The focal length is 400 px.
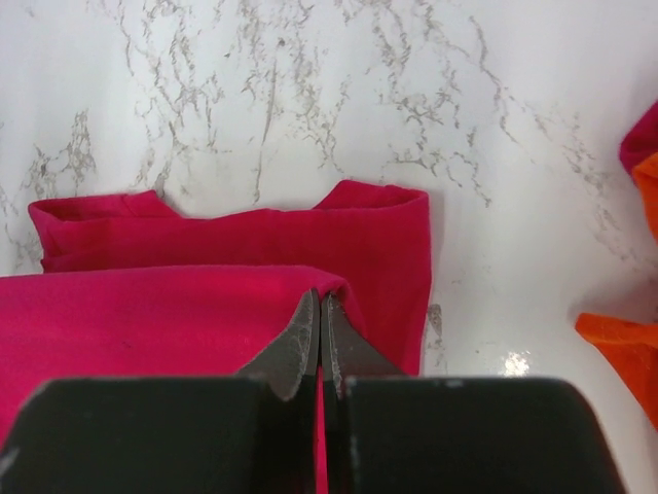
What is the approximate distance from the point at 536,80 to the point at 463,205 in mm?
69

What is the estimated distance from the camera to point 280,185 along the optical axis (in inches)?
9.21

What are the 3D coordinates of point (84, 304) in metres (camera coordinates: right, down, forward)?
(-0.110, 0.025, 0.181)

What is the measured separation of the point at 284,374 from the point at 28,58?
369 millimetres

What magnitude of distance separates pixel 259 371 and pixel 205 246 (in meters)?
0.171

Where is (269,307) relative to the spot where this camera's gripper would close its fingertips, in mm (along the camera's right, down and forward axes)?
(-21, 2, 8)

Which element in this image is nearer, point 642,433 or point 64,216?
point 642,433

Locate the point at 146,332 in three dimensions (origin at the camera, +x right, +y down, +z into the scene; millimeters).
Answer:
(-78, 37, 173)

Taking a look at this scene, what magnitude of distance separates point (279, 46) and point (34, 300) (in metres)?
0.190

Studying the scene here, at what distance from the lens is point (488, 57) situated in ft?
0.658

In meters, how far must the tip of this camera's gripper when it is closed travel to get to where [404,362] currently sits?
0.074

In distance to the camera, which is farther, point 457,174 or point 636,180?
point 457,174

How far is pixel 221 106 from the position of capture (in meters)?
0.250

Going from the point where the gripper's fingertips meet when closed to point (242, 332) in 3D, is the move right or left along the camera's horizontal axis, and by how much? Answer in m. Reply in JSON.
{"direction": "left", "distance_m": 0.032}

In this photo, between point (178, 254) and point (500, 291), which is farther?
point (178, 254)

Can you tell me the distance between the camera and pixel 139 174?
0.882 ft

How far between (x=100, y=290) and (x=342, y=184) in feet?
0.424

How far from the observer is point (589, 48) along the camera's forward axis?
0.610ft

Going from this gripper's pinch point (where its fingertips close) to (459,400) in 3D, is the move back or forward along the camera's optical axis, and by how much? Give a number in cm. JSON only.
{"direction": "back", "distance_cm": 11.6}

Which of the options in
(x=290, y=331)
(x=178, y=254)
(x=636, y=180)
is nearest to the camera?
(x=290, y=331)

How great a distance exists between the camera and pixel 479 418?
32mm

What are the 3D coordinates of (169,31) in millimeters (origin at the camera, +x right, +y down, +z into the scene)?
(-107, -146, 268)

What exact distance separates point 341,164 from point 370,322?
8.7cm

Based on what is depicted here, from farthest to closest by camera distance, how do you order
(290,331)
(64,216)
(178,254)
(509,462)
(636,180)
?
(64,216), (178,254), (636,180), (290,331), (509,462)

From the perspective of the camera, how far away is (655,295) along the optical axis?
0.172 meters

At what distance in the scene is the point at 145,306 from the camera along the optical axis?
6.82 inches

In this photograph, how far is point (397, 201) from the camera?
206 millimetres
